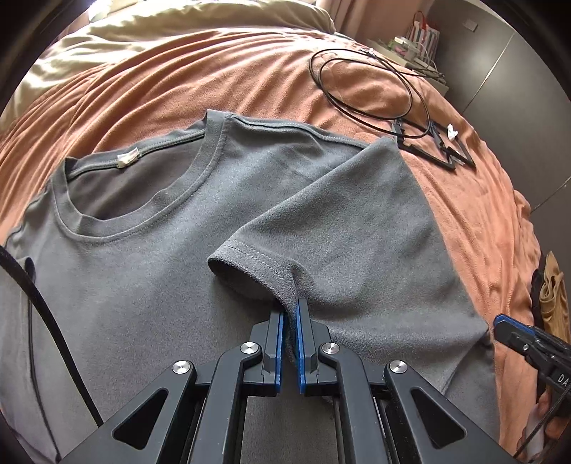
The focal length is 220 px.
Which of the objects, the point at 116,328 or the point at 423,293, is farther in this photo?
the point at 423,293

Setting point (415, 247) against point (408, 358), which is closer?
point (408, 358)

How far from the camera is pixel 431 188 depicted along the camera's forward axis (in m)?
0.200

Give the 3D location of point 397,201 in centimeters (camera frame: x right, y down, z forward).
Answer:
(9.6, -4.0, 17.0)

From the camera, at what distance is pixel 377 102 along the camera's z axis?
247mm

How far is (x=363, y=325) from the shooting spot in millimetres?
127

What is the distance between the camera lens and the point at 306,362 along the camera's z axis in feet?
0.236

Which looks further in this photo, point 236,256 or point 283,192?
point 283,192

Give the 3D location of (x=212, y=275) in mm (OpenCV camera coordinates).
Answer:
(-45, 17, 126)

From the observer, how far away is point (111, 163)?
14.4cm

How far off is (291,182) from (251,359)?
0.439ft

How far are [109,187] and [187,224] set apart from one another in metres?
0.092

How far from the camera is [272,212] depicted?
0.145 meters

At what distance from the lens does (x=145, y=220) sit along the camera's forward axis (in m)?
0.132

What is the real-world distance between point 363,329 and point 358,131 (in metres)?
0.214

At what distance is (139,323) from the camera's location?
10.4 cm

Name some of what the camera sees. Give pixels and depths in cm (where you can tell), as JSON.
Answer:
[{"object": "grey T-shirt", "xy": [142, 270], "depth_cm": 11.8}, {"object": "beige duvet", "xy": [160, 40]}, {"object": "looped black cable", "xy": [359, 85]}, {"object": "folded-over sleeve", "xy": [256, 263], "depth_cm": 12.1}]

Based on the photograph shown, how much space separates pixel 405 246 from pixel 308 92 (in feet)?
0.709
